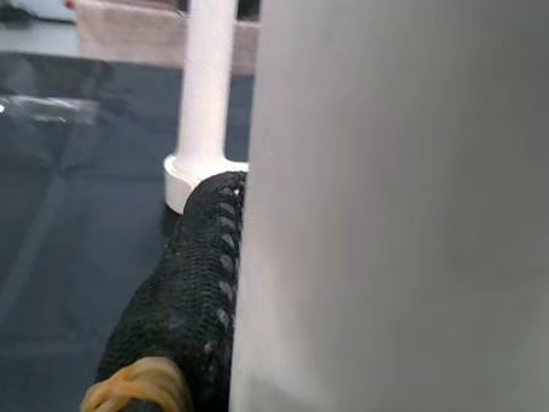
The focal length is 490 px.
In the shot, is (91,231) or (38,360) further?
(91,231)

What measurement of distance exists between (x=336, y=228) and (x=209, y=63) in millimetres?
283

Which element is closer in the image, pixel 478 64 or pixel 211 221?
pixel 478 64

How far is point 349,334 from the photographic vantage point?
0.064m

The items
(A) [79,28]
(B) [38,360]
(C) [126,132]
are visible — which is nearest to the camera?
(B) [38,360]

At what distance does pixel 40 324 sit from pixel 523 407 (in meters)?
0.265

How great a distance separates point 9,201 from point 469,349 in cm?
37.5

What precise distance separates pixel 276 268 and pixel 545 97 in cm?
3.9

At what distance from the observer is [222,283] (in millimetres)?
68

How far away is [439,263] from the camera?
60 mm

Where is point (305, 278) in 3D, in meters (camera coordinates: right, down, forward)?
(0.004, 0.009, 0.065)

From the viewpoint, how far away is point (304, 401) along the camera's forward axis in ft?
0.227

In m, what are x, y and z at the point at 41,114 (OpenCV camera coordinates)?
(-0.239, -0.094, 0.502)

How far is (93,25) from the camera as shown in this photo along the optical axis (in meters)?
1.099

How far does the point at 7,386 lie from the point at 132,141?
0.933 feet

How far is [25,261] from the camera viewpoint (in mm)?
313

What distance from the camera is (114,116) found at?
1.722ft

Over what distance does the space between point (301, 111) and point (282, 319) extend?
2.8 centimetres

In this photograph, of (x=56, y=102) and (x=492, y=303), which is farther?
(x=56, y=102)

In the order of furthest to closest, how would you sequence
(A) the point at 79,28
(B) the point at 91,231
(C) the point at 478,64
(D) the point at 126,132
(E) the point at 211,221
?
1. (A) the point at 79,28
2. (D) the point at 126,132
3. (B) the point at 91,231
4. (E) the point at 211,221
5. (C) the point at 478,64

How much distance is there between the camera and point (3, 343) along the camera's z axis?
25.8 cm

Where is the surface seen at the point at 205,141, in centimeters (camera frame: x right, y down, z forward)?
(-4.9, -4.6, 35.2)

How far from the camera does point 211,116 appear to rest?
1.128ft
